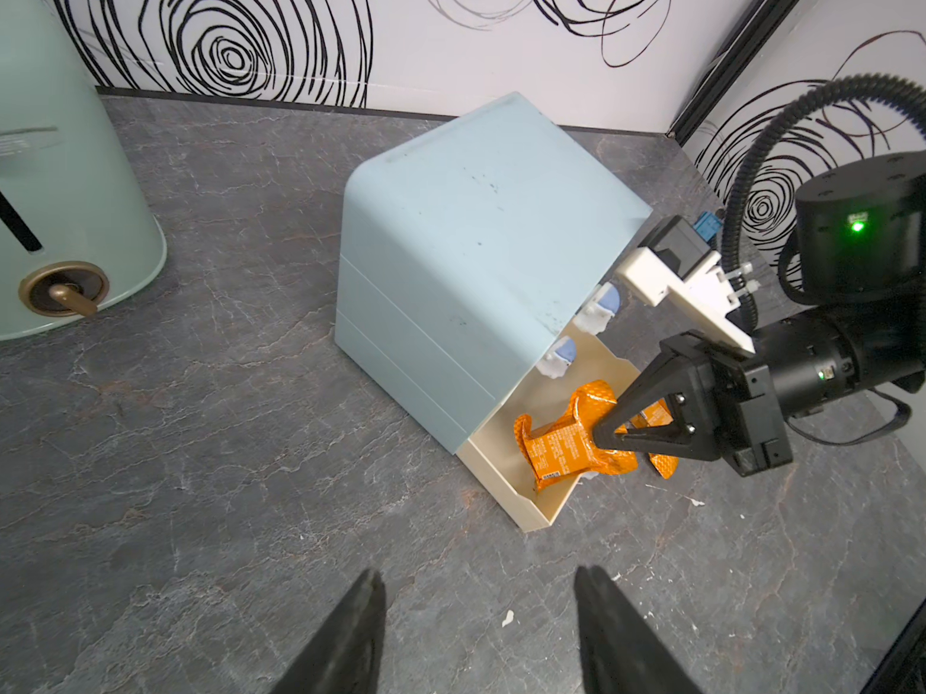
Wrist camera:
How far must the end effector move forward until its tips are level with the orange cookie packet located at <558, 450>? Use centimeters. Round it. 17 cm.
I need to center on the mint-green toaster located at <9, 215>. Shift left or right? Left.
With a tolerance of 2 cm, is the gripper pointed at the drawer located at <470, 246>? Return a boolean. False
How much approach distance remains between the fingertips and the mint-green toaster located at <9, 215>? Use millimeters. 143 mm.
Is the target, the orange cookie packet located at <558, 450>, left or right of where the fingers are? Right.
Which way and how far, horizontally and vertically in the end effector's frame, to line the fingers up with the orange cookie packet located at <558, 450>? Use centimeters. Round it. Right 6 cm / down 10 cm.
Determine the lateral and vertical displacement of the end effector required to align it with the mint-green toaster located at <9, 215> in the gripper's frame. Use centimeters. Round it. Left 23 cm / up 6 cm.
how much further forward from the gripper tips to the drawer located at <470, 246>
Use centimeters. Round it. 14 cm.
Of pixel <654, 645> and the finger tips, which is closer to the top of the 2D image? The finger tips.
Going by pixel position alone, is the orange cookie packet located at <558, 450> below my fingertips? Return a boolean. False.
